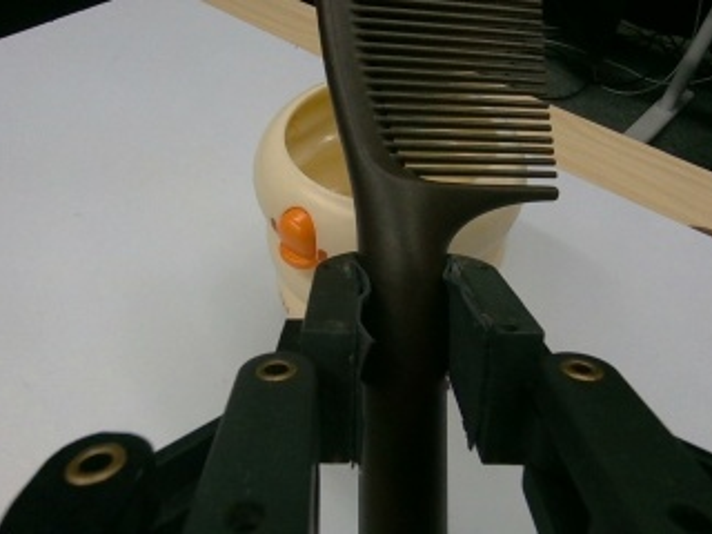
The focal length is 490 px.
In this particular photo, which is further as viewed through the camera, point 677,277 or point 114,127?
point 114,127

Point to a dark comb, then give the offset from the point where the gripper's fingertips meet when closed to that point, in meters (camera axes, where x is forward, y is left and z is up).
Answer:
(414,167), offset (-0.014, -0.002, 0.027)

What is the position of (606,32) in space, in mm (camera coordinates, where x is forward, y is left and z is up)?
(1490, -783, 735)

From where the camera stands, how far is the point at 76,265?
0.267 m

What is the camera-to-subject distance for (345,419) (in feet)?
0.243

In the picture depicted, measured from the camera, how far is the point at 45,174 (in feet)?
1.032

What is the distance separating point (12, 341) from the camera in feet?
0.778

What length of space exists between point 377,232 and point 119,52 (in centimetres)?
41.7

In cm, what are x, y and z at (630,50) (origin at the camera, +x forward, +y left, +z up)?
(166.1, -95.9, 75.7)

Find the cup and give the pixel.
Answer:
(319, 176)

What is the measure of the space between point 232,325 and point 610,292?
0.639 feet

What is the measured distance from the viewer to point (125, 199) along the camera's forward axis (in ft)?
0.981

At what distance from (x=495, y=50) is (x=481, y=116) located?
0.018 metres

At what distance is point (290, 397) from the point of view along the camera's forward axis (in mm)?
64

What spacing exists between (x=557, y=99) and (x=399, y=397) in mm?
1645

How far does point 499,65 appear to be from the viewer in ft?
0.349

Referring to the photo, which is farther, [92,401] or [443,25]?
[92,401]

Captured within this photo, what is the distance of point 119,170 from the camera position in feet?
1.040

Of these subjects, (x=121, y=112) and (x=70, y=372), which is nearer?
(x=70, y=372)
